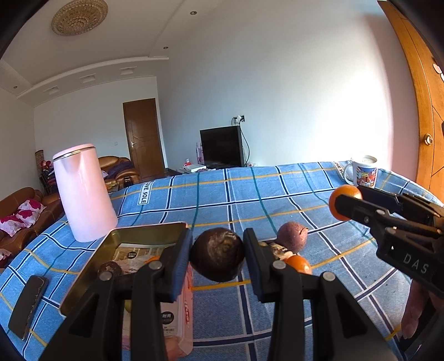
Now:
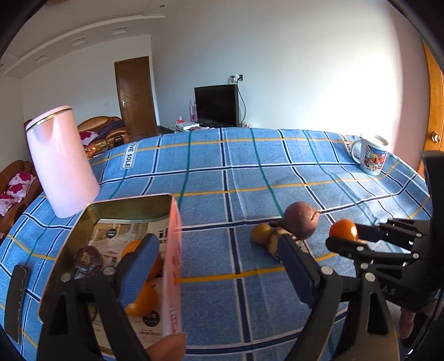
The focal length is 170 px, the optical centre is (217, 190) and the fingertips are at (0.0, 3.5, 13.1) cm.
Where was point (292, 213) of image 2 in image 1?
[284, 231]
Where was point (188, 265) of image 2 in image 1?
[199, 277]
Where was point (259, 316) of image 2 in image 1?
[259, 313]
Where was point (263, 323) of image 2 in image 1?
[262, 318]
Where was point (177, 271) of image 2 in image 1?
[191, 281]
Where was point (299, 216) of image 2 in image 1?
[289, 233]
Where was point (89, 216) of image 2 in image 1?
[112, 240]
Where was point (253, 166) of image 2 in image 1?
[254, 200]
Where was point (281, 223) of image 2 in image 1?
[276, 241]
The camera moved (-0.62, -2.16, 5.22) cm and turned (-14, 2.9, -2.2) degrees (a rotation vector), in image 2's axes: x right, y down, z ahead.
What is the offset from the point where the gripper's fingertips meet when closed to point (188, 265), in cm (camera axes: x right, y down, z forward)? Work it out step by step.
Match in image 1: (199, 277)
Lens distortion: too large to triangulate
Depth ≈ 17.8 cm
Right of the camera ≈ -3.3 cm
Down from the camera ≈ 8.5 cm
Offset = (right, down, depth) − fingertips = (-3.3, 8.5, 17.8) − (0.0, 3.5, 13.1) = (-3.3, 5.0, 4.7) cm
Between the fingers? no
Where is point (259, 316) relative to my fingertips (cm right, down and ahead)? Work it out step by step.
Match in image 1: (259, 313)
Lens distortion: noticeable, but triangulation still works here
With the camera's turn undone = (259, 313) rotated by (14, -2.9, 2.2) degrees = (242, 259)
Disparity in y = 259 − 316 = -57 px
Pixels from centre = 259 − 190 = 69 px
Depth = (focal length × move down − pixels from centre × move ahead) ÷ disparity = (170 × (-2.16) − 69 × 5.22) ÷ (-57) = (-367.2 − 360.18) ÷ (-57) = -727.38 ÷ (-57) = 12.8 cm
Right of the camera ≈ 4.2 cm
Down from the camera ≈ 12.4 cm
Offset = (right, down, depth) − fingertips = (4.2, 12.4, 12.8) − (0.0, 3.5, 13.1) = (4.2, 8.9, -0.3) cm
Between the fingers? no
